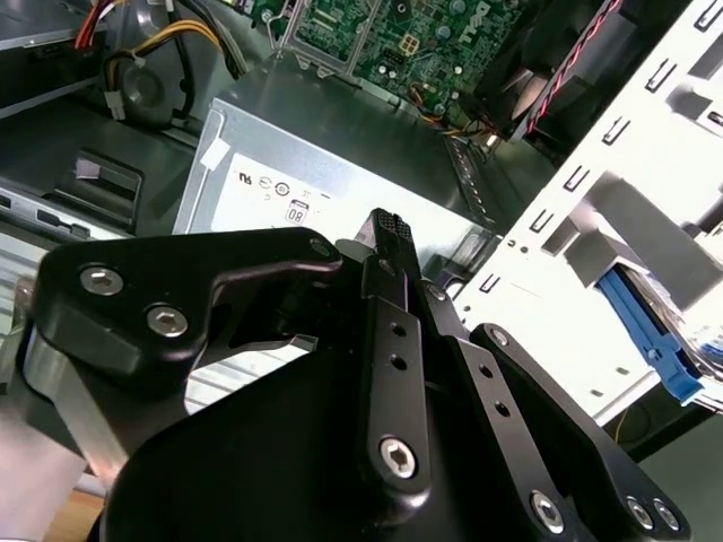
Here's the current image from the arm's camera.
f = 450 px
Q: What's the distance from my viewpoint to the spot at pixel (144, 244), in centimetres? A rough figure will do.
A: 9 centimetres
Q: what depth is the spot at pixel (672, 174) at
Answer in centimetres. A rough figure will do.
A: 35 centimetres
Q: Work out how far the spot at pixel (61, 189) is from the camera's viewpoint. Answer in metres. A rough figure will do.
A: 0.21 metres
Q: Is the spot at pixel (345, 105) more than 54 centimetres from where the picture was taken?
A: no
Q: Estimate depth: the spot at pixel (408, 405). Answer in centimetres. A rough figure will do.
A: 7 centimetres
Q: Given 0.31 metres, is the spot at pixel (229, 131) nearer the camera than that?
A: yes
